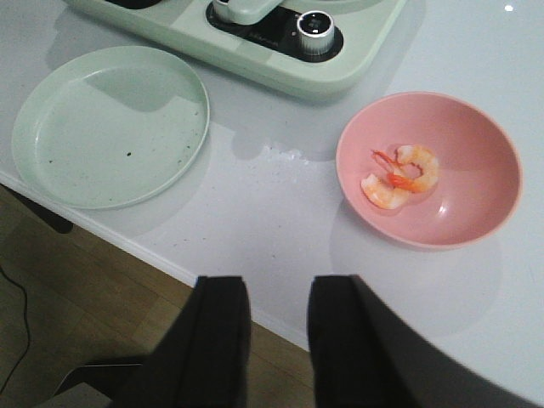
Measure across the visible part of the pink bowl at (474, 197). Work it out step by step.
Actual size ≈ 13.1 cm
Edges: (339, 140), (517, 199)
Size in pixels = √((517 - 339)² + (199 - 140)²) = 188 px
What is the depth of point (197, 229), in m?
0.360
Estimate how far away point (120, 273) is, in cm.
115.9
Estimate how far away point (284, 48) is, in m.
0.369
